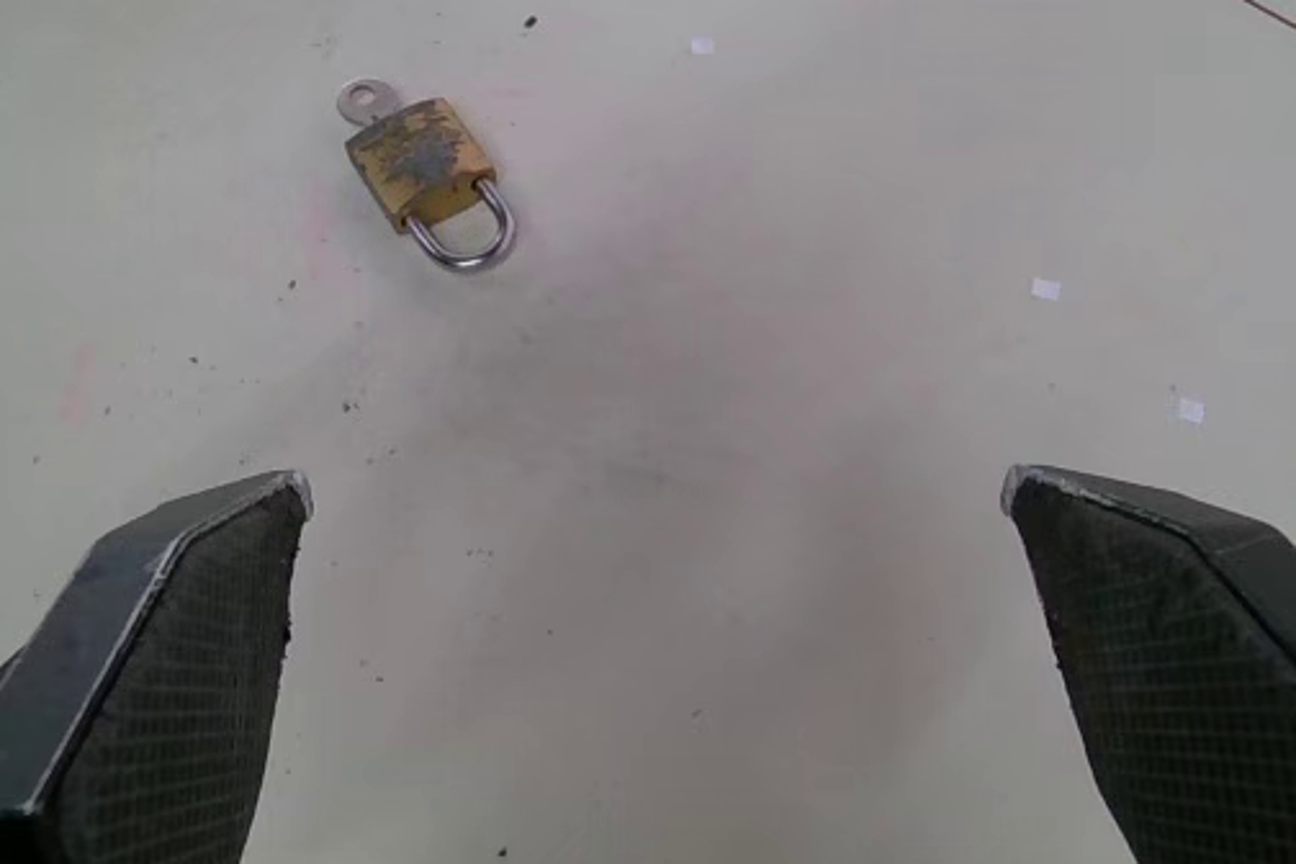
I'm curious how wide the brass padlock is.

2.4cm

